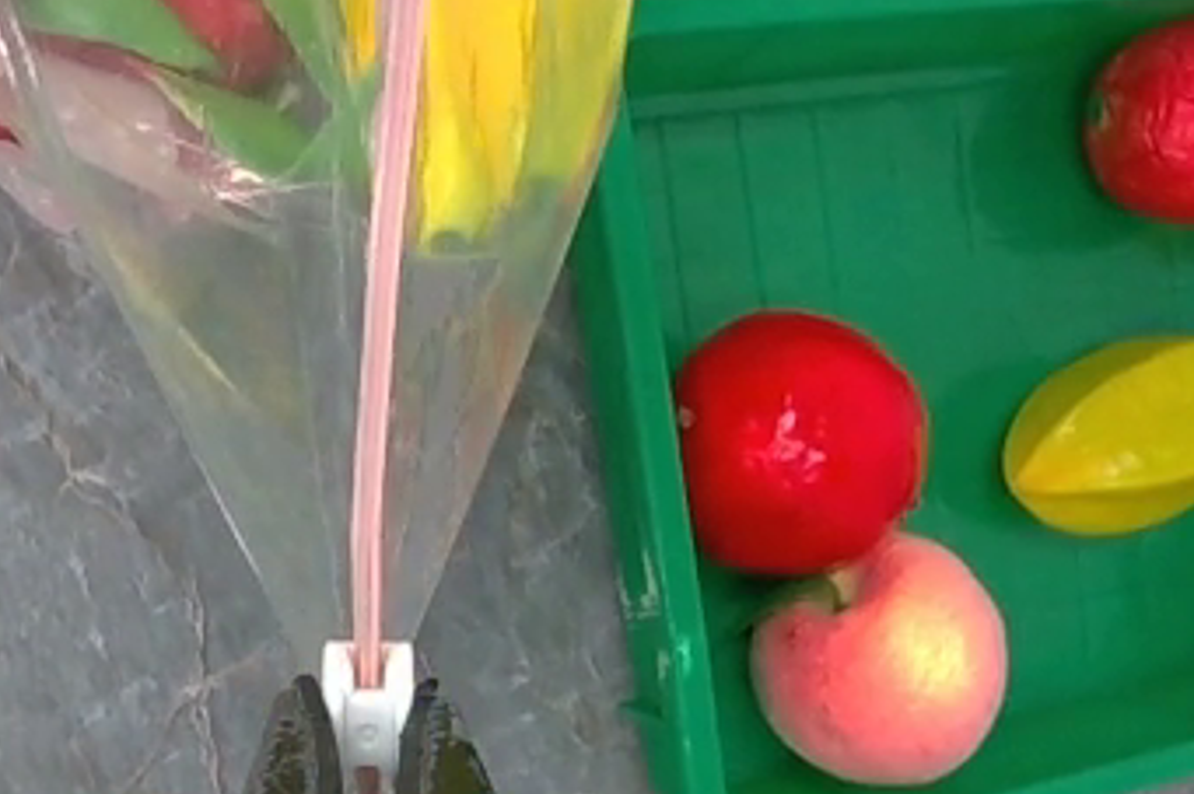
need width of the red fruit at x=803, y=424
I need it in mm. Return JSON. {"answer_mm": 67}
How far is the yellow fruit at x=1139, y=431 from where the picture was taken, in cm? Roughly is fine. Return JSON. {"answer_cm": 42}
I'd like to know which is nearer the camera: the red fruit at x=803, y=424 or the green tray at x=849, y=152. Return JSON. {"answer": "red fruit"}
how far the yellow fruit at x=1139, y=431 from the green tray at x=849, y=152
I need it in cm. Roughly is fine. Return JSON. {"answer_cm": 13}
